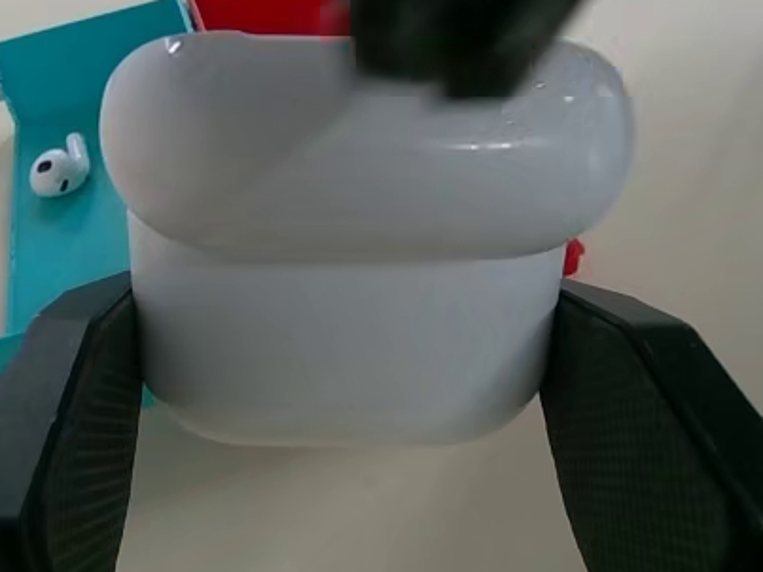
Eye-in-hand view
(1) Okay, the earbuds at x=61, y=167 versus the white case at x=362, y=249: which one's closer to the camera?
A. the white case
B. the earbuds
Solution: A
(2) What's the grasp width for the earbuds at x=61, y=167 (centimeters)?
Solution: 2.4 cm.
